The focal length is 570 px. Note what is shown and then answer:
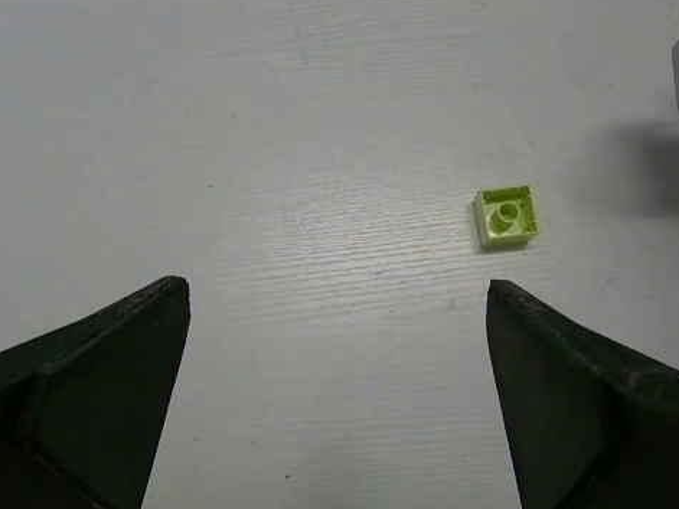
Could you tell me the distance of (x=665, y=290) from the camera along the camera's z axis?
1.136 ft

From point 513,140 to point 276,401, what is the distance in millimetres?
226

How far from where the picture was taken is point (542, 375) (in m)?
0.104

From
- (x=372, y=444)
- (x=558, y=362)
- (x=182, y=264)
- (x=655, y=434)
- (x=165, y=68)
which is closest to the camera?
(x=655, y=434)

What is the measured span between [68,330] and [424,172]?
0.290m

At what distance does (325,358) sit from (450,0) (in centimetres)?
26.3

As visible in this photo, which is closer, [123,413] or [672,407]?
[672,407]

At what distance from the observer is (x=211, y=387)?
34.6 centimetres

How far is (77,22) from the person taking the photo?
400 mm

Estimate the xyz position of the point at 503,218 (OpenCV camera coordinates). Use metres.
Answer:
(0.103, -0.023, 0.351)

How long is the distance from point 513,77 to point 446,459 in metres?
0.252

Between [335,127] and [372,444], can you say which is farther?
[335,127]

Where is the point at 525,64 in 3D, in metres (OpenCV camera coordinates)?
(0.129, -0.132, 0.381)

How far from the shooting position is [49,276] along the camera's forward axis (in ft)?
1.191

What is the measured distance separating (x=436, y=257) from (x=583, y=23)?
201 millimetres

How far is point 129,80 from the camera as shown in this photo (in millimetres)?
389

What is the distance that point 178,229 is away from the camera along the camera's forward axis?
1.201 feet

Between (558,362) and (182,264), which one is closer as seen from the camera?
(558,362)

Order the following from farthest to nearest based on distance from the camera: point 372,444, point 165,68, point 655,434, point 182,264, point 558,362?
point 165,68
point 182,264
point 372,444
point 558,362
point 655,434

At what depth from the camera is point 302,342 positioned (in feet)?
1.144

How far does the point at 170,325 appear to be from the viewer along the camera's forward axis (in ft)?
0.460

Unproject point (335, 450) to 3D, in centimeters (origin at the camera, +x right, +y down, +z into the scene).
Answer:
(-0.2, 11.4, 33.6)

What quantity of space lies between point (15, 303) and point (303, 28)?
26.3cm
